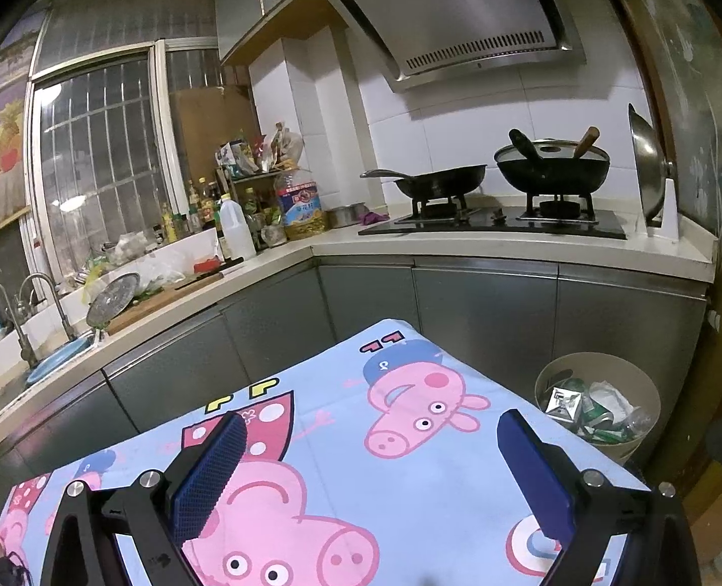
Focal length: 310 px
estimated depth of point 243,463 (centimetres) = 33.5
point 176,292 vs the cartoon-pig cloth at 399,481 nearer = cartoon-pig cloth at 399,481
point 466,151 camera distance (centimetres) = 107.3
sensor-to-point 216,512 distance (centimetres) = 26.1
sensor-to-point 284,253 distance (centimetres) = 98.9
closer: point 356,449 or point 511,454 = point 511,454
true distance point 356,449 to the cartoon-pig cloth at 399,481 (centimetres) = 7.2
